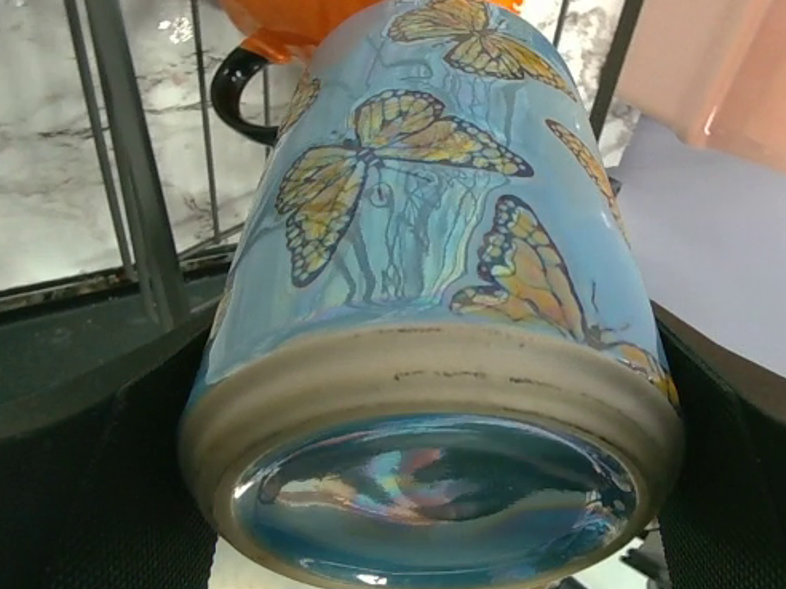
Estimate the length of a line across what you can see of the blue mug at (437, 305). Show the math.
Physical span ≈ 7.1 cm
Opposite edges: (241, 242), (670, 380)
Span in the image = √((670 − 241)² + (380 − 242)²) = 451 px
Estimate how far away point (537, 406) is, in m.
0.08
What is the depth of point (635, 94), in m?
0.59
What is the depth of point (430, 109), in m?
0.11
